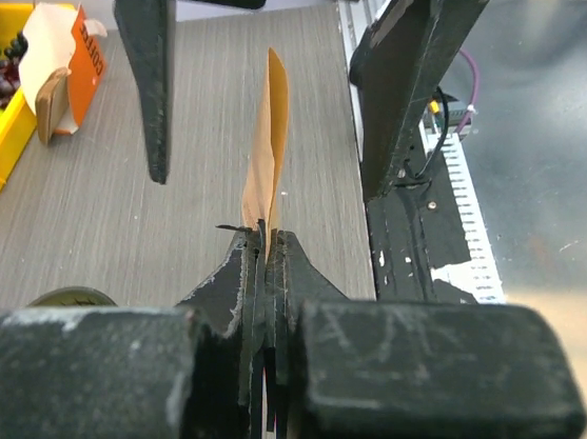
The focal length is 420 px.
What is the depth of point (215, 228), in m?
0.510
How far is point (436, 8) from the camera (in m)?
0.125
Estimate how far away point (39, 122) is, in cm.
56.2
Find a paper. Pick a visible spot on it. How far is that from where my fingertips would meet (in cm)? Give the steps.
Where the fingertips would meet: at (267, 239), depth ≈ 14.9 cm
Paper: at (59, 33), depth ≈ 56.9 cm
Ahead = object depth - fingertip depth = 56.9 - 14.9 = 42.0 cm
Right of the fingertips ≈ -29.9 cm
Down from the fingertips ≈ -23.4 cm
Total distance = sqrt(ahead^2 + right^2 + down^2) = sqrt(42.0^2 + (-29.9)^2 + (-23.4)^2) = 56.6 cm
